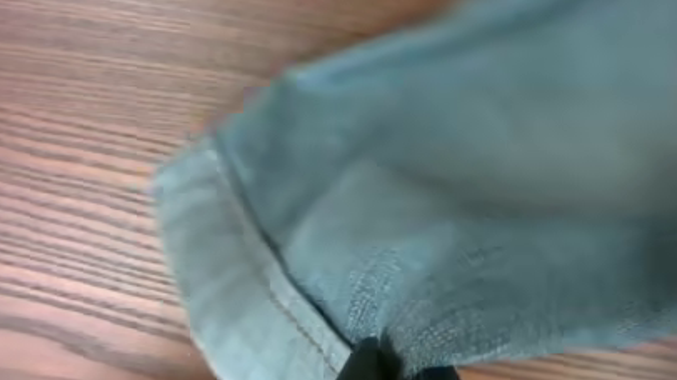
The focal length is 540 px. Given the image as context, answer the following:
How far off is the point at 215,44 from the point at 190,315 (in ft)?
0.465

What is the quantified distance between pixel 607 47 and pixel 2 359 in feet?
1.175

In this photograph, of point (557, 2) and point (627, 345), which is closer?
point (557, 2)

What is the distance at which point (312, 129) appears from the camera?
0.862 feet

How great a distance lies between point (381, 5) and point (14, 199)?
8.11 inches

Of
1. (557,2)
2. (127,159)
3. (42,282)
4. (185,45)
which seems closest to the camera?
(557,2)

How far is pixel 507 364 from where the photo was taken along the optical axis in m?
0.293

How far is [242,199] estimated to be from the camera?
0.905 feet

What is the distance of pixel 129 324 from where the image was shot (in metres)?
0.307

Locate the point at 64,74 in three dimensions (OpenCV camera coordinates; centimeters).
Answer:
(-12.7, -5.4, 26.7)

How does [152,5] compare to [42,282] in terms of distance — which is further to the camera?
[42,282]

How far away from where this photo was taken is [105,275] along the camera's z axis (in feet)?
0.981

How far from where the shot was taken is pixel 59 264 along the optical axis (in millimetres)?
300

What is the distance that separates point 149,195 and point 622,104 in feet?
0.778

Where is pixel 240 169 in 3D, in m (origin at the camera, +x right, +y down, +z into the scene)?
(-0.046, -0.010, 0.272)

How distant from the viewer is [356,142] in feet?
0.862

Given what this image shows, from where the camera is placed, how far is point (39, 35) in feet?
0.864
